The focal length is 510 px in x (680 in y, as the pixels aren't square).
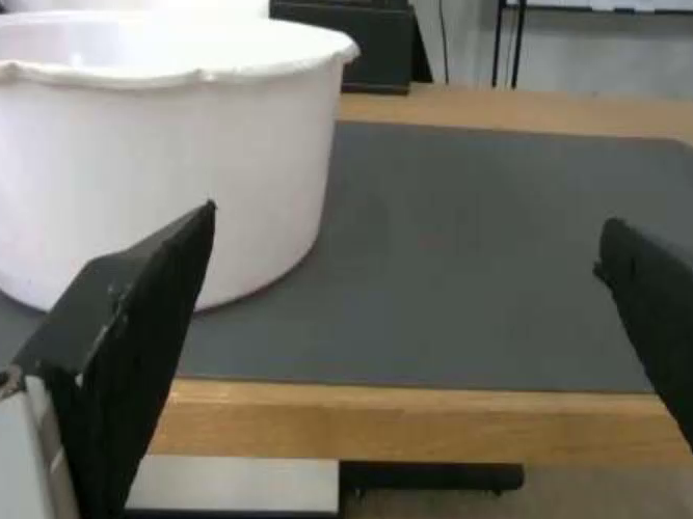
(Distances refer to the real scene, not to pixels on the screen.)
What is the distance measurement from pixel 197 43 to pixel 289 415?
0.833ft

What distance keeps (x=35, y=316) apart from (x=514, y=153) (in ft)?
1.404

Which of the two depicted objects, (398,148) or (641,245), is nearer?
(641,245)

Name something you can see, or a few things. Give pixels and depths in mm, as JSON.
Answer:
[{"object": "bowl", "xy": [118, 149], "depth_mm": 215}]

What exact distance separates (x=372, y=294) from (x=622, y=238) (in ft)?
0.597

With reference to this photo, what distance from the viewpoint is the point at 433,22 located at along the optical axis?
3.008 metres

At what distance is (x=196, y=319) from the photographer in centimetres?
26.5

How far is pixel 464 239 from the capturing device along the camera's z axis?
0.348 metres

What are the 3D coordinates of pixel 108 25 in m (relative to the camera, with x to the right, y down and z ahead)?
(-0.175, -0.130, 0.373)

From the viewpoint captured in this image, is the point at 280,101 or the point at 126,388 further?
the point at 280,101

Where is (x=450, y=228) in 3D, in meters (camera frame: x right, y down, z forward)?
(0.075, -0.017, 0.363)

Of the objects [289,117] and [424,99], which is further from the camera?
[424,99]

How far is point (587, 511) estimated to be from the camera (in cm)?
124.9

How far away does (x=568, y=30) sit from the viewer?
117.85 inches

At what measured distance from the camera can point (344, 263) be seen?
0.319 meters

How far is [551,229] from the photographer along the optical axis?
36.6 cm

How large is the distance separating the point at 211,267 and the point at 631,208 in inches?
13.24

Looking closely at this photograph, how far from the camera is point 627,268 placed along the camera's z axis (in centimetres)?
11.5
